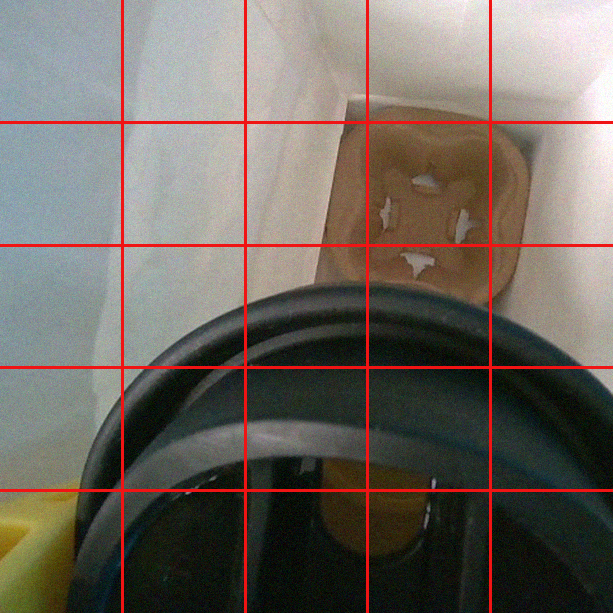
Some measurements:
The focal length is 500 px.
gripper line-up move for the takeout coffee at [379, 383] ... 1 millimetre right, 40 millimetres up
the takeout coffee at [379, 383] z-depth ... 57 millimetres
